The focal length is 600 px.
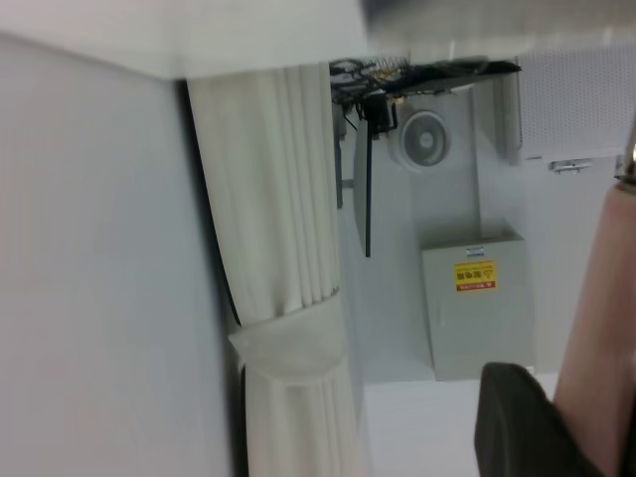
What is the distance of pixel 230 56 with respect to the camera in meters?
0.60

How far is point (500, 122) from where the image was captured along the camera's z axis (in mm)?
2224

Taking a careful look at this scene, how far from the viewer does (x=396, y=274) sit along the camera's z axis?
2.32 metres

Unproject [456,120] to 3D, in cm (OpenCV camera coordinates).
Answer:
(53.2, -45.7, 225.4)

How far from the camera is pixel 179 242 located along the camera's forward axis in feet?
2.29

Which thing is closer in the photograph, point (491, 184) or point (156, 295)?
point (156, 295)

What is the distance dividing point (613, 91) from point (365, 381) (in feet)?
4.47

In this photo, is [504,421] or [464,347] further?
[464,347]

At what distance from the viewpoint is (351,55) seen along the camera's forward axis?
0.67 meters

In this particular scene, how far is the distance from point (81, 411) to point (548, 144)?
194.6 cm

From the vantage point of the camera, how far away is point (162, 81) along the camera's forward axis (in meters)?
0.70

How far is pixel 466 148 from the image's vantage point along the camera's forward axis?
225.9 centimetres

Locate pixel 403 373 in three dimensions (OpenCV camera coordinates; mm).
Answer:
(351, 504, 2351)

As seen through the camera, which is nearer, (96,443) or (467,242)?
(96,443)

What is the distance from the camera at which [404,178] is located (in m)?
2.29

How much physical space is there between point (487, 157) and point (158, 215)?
1816 mm

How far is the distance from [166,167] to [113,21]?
0.27 meters

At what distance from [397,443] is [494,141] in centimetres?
122.3

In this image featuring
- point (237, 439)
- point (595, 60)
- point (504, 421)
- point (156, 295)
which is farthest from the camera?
point (595, 60)

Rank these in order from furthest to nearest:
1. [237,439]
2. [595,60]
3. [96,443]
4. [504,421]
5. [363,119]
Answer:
[595,60] → [363,119] → [237,439] → [96,443] → [504,421]

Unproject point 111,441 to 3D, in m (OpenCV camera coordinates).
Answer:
(-0.172, 0.170, 0.522)

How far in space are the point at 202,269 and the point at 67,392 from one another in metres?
0.30

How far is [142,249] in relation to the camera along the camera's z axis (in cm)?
60.9
